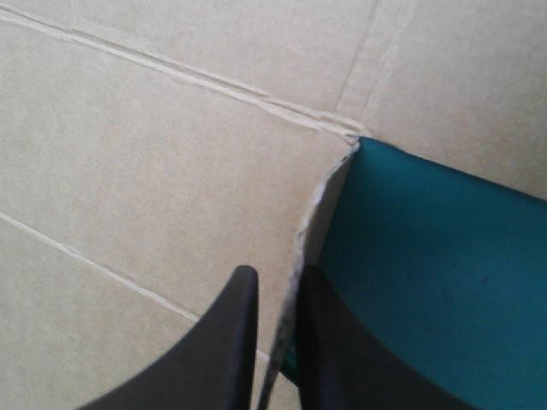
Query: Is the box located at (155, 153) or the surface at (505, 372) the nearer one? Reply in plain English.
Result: Measured from the camera, the closer of the box located at (155, 153) and the surface at (505, 372) is the surface at (505, 372).
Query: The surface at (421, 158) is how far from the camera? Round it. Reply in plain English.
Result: From the viewpoint of this photo, the surface at (421, 158) is 13 cm away.
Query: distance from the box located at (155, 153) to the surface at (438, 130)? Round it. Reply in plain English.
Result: A string stretched from the box located at (155, 153) to the surface at (438, 130) would measure 11 cm.
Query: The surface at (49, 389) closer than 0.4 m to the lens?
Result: Yes
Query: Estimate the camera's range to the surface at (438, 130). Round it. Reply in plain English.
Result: The distance between the lens and the surface at (438, 130) is 13 cm.
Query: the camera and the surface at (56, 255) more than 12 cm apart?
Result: Yes
